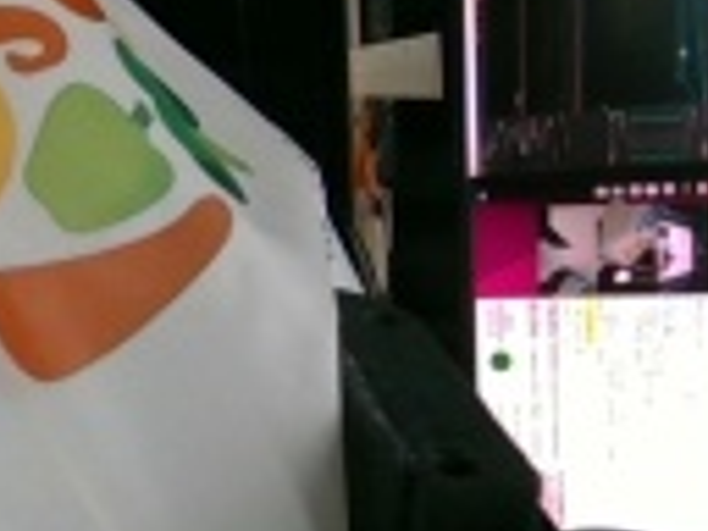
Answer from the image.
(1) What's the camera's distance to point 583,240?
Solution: 4.468m
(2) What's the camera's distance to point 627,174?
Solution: 4.317m
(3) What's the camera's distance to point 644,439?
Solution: 4.417m
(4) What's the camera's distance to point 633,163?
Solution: 4.304m
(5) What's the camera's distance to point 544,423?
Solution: 4.461m
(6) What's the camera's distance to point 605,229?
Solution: 4.442m
